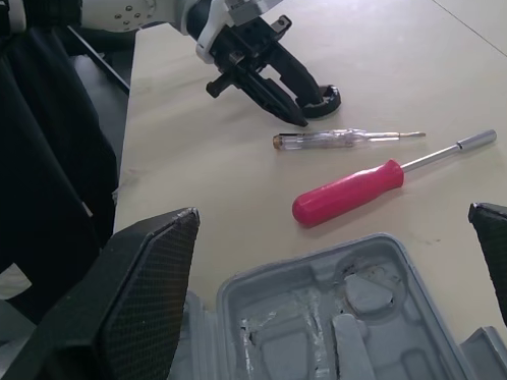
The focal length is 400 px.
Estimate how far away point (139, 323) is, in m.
0.07
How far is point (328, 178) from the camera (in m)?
0.35
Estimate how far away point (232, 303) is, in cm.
25.6
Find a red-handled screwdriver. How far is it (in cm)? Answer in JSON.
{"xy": [340, 197], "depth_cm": 30.9}
